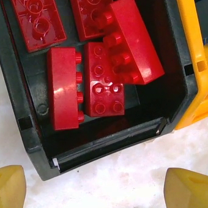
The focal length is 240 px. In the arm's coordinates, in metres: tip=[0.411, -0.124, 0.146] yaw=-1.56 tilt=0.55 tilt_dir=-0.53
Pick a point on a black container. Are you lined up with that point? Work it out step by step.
Black container: at (8, 74)
Where the gripper would land: (53, 132)
Error right in the picture ≈ -0.035 m
Error up in the picture ≈ 0.043 m
Picture right, in the arm's axes = (cos(yaw), sin(yaw)) = (cos(-1.56), sin(-1.56)) = (0.011, -1.000)
Picture up, in the arm's axes = (-sin(yaw), cos(yaw)) = (1.000, 0.011)
Move = error right × picture right + error up × picture up = -0.035 × (0.011, -1.000) + 0.043 × (1.000, 0.011) = (0.043, 0.035) m
New position = tip + move = (0.411, -0.124) + (0.043, 0.035) = (0.454, -0.089) m
Length of the move = √(0.043² + 0.035²) = 0.055 m
Lined up (within 0.02 m)? 0.055 ≥ 0.02, so no
